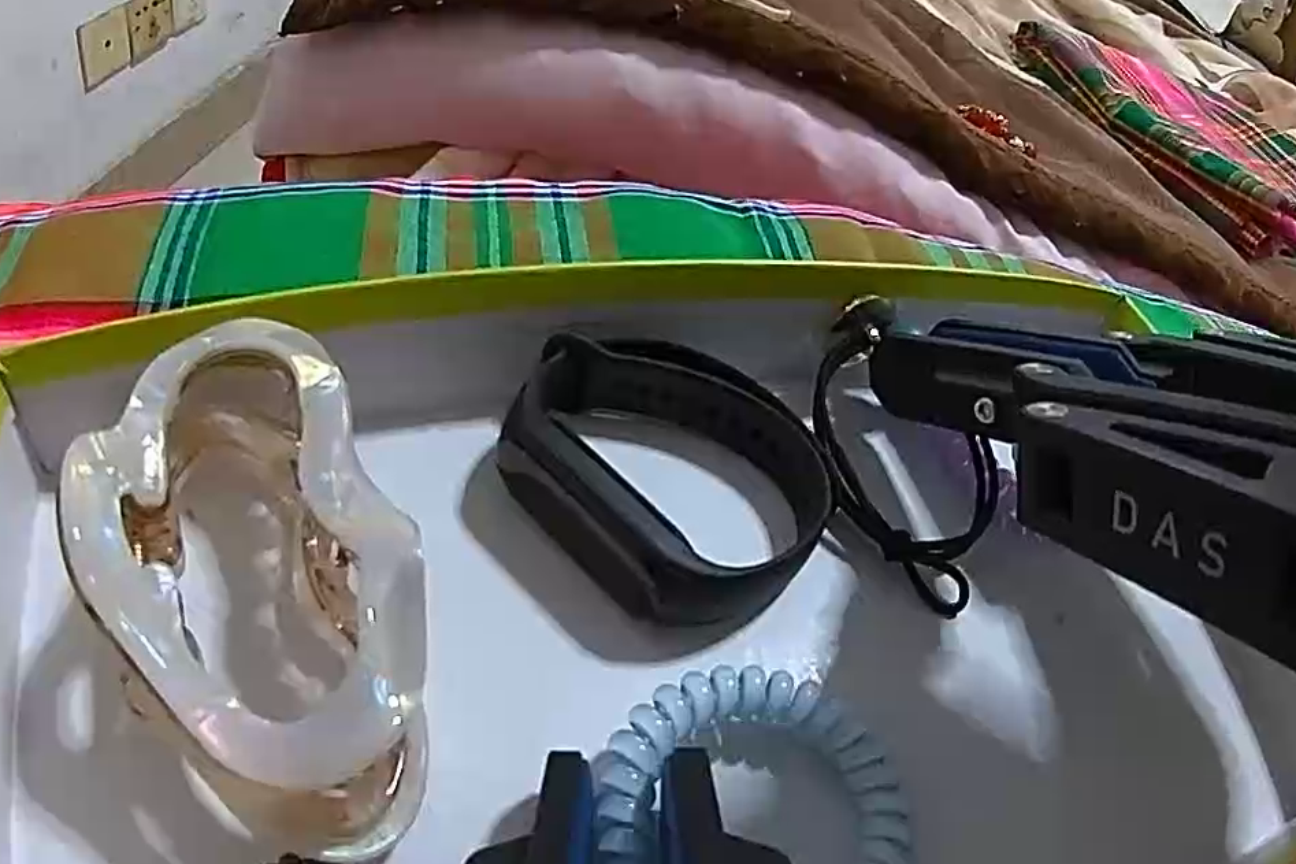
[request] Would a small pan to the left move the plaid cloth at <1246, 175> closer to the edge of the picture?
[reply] Yes.
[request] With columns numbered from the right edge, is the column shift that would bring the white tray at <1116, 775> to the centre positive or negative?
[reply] Positive.
